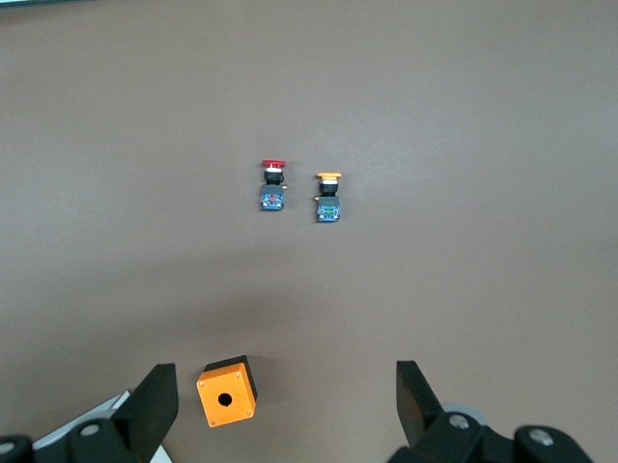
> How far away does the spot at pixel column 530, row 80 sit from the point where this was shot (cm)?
about 60.6 cm
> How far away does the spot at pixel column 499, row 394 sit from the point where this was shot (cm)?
about 65.7 cm
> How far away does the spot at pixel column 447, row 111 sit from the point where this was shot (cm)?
about 60.8 cm
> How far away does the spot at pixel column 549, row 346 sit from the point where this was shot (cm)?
about 65.1 cm
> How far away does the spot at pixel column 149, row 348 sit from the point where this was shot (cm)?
about 63.1 cm
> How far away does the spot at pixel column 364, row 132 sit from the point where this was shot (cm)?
about 60.8 cm
